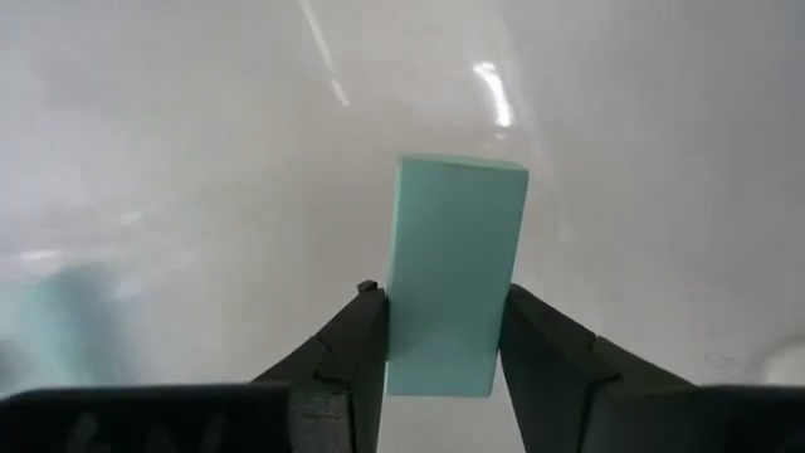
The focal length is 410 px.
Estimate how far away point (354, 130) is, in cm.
19.2
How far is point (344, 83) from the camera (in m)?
0.189
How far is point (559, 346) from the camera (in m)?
0.071
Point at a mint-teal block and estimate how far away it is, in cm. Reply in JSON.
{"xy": [459, 196], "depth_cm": 9.3}
